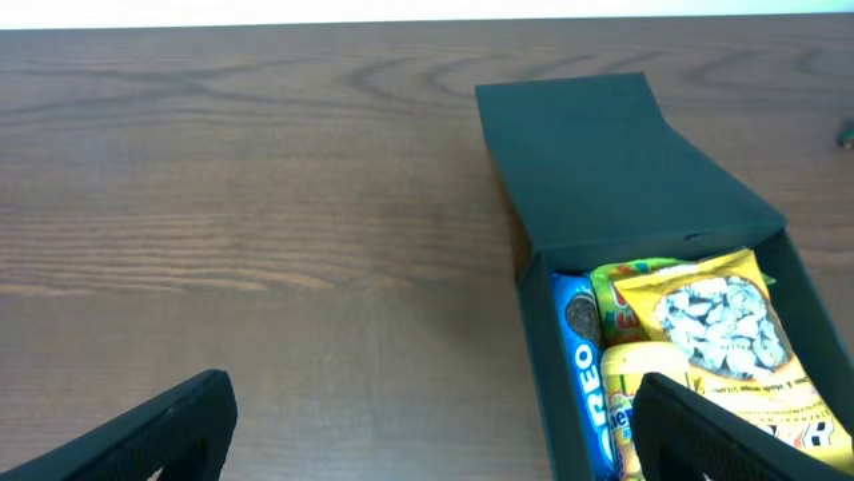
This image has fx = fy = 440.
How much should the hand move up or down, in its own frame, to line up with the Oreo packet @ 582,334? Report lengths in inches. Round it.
Down: 5 in.

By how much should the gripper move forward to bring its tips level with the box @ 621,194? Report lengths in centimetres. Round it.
Approximately 28 cm.

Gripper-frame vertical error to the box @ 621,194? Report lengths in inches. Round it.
Down: 2 in.

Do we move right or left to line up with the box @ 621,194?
Right.

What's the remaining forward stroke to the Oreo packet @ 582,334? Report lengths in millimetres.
Approximately 195 mm.

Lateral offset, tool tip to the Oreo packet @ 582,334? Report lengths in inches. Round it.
Right: 5 in.

